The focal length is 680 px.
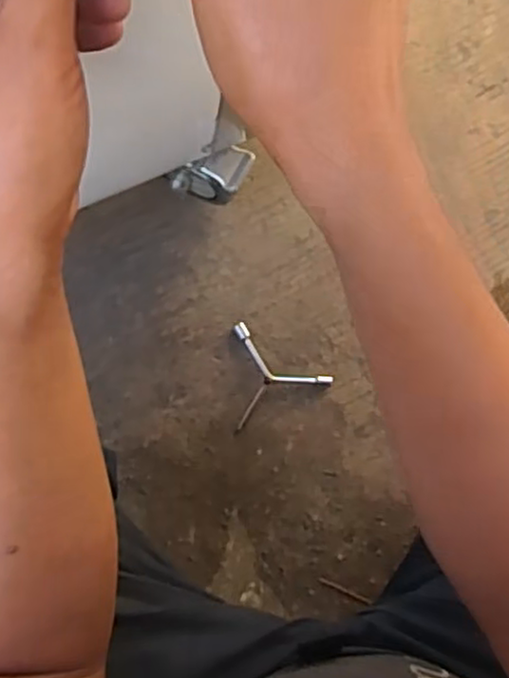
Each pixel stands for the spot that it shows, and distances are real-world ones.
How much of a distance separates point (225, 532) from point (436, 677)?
39.9 cm

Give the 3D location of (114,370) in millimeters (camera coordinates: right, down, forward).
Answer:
(-162, 38, 792)

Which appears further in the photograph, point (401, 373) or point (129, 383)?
point (129, 383)

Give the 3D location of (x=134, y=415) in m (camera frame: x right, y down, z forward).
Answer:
(-0.140, 0.090, 0.794)

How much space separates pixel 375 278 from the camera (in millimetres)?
239

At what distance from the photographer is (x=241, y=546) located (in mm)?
804

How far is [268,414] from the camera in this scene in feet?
2.66

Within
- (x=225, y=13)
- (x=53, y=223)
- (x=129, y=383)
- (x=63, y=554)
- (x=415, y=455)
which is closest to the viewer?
(x=225, y=13)

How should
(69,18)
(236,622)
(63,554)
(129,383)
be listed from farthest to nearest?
(129,383) > (236,622) > (63,554) > (69,18)

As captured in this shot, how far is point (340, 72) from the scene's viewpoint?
204mm

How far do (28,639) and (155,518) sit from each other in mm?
464

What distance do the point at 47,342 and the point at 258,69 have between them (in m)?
0.14

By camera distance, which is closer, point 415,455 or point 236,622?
point 415,455

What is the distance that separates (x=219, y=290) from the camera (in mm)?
822

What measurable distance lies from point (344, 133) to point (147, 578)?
36.2 centimetres

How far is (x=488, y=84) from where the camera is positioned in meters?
0.87

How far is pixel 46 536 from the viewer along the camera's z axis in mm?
319

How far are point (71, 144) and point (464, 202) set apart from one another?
0.70m

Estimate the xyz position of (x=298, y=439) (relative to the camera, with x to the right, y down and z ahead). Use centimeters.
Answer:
(5.3, 12.1, 81.6)

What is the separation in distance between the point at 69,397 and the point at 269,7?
7.35 inches

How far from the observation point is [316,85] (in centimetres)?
20.5

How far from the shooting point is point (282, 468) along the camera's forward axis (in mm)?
815

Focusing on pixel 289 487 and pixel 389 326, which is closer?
pixel 389 326
